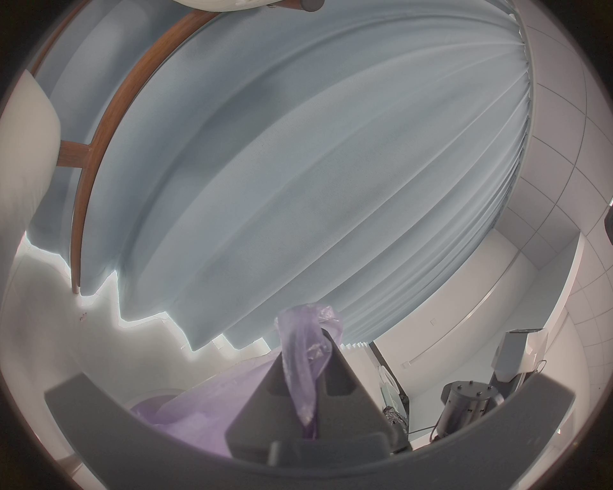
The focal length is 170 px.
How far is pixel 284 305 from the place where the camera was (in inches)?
18.89

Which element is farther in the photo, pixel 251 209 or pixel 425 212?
pixel 425 212

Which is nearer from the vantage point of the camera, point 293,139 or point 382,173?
point 293,139

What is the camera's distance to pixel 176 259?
271mm

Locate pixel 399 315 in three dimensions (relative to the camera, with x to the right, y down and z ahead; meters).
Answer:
(1.003, 0.746, 1.556)

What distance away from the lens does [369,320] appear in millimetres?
1111

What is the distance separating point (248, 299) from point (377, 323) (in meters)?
1.360

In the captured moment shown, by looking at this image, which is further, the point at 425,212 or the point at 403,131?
the point at 425,212

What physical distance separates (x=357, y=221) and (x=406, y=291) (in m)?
0.990

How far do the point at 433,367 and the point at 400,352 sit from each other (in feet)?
1.656

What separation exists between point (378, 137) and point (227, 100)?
0.949 ft

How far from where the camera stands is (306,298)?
47.2 cm

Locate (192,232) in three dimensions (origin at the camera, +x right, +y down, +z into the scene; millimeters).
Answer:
(-195, -22, 253)

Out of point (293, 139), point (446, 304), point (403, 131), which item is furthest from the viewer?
point (446, 304)

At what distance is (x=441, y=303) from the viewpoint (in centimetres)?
171.8

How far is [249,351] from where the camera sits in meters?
0.619

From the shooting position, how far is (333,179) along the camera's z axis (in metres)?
0.309

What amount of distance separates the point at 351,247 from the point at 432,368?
7.893 ft

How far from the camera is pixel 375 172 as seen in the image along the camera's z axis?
0.968ft

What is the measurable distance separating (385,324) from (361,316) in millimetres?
900

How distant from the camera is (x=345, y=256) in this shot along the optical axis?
0.441m

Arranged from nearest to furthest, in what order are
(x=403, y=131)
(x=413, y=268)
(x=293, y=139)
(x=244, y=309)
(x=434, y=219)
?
(x=293, y=139) → (x=403, y=131) → (x=244, y=309) → (x=434, y=219) → (x=413, y=268)

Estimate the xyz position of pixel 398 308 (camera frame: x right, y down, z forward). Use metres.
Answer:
(0.825, 0.563, 1.308)
